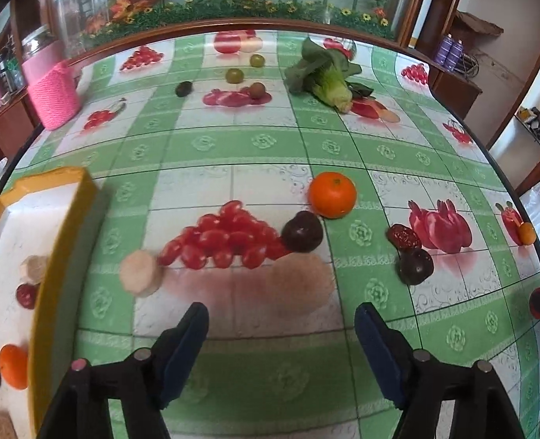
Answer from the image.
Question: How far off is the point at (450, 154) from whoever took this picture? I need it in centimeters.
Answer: 26.7 cm

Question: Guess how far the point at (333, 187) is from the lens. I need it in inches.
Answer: 6.3 in

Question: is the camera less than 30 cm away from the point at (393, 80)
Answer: No

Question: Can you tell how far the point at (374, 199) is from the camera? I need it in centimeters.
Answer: 19.5 cm

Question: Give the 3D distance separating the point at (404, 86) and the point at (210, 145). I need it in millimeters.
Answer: 426 mm

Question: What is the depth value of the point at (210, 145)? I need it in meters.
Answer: 0.218 m

